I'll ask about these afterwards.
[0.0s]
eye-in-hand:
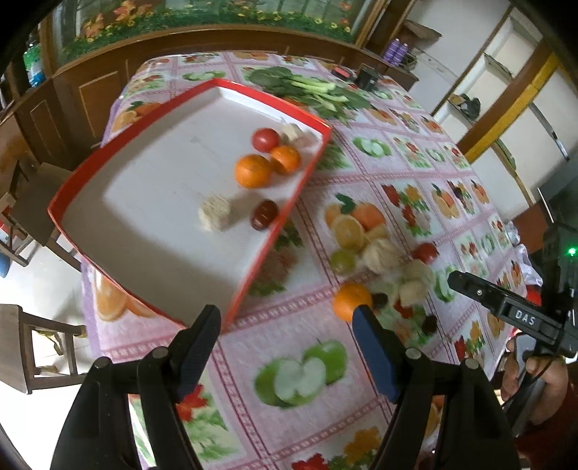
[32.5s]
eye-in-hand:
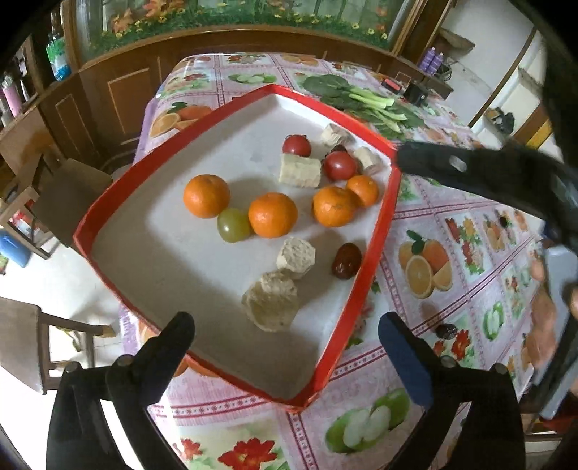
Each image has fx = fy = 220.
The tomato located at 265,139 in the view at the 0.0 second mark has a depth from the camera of 22 centimetres.
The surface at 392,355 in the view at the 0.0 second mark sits 7 centimetres from the camera.
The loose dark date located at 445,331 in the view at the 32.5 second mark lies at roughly 17 centimetres from the camera.
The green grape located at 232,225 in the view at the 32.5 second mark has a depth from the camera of 15 centimetres.
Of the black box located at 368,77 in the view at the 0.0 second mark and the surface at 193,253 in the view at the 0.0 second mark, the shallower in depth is the surface at 193,253 in the view at the 0.0 second mark.
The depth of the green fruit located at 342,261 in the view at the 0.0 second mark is 20 centimetres.
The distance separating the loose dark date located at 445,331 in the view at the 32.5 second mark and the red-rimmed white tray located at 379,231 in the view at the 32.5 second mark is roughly 12 centimetres.
